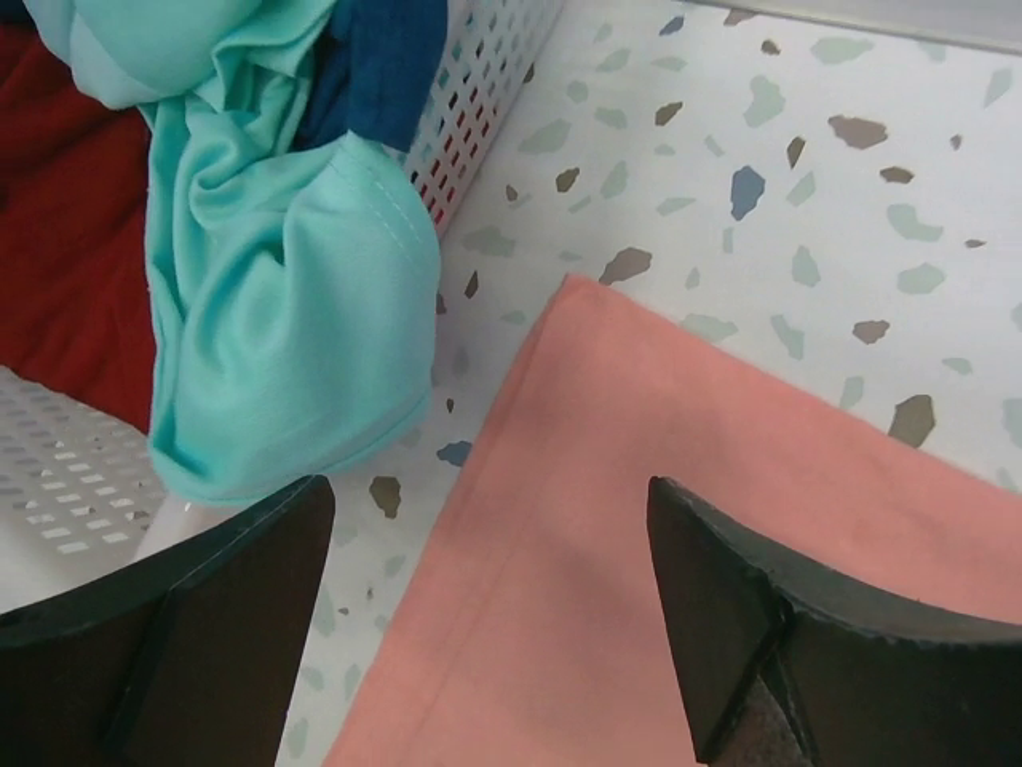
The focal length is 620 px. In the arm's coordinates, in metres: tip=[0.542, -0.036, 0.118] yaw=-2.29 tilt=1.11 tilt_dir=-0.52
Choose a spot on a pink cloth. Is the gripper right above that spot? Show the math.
Pink cloth: at (522, 654)
Where the gripper would land: (590, 508)
Gap right in the image ≈ -0.028 m
Gap up in the image ≈ -0.055 m
Image right, in the arm's axes = (cos(yaw), sin(yaw)) = (cos(-2.29), sin(-2.29)) = (-0.659, -0.752)
Image up, in the arm's axes = (-sin(yaw), cos(yaw)) = (0.752, -0.659)
Move = gap right × image right + gap up × image up = -0.028 × (-0.659, -0.752) + (-0.055) × (0.752, -0.659) = (-0.023, 0.057) m
Target = tip + move = (0.542, -0.036) + (-0.023, 0.057) = (0.519, 0.021) m
Distance to move = √((-0.023)² + 0.057²) = 0.061 m
Lined up (within 0.02 m)? 0.061 ≥ 0.02, so no
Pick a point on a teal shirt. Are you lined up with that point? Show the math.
Teal shirt: at (293, 262)
Where the gripper would land: (590, 508)
Gap right in the image ≈ -0.045 m
Gap up in the image ≈ 0.056 m
Image right, in the arm's axes = (cos(yaw), sin(yaw)) = (cos(-2.29), sin(-2.29)) = (-0.659, -0.752)
Image up, in the arm's axes = (-sin(yaw), cos(yaw)) = (0.752, -0.659)
Move = gap right × image right + gap up × image up = -0.045 × (-0.659, -0.752) + 0.056 × (0.752, -0.659) = (0.072, -0.003) m
Target = tip + move = (0.542, -0.036) + (0.072, -0.003) = (0.614, -0.039) m
Distance to move = √(0.072² + (-0.003)²) = 0.072 m
Lined up (within 0.02 m)? 0.072 ≥ 0.02, so no
